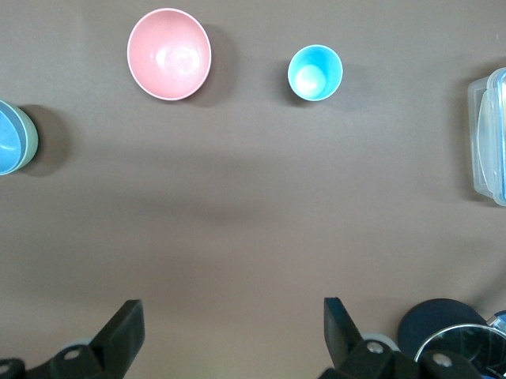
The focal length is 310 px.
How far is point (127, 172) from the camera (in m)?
0.58
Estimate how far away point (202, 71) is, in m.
0.51
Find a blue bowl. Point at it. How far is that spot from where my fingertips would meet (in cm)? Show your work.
Where the fingertips would meet: pixel (234, 301), depth: about 16.4 cm
Blue bowl: pixel (6, 141), depth: about 56.0 cm
Forward = object depth - fingertip depth = 56.0 - 16.4 = 39.6 cm
Right of the fingertips: about -44.8 cm
Down from the fingertips: about -15.0 cm
Distance = sqrt(forward^2 + right^2 + down^2) = sqrt(39.6^2 + (-44.8)^2 + (-15.0)^2) = 61.6 cm
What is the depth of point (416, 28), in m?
0.48
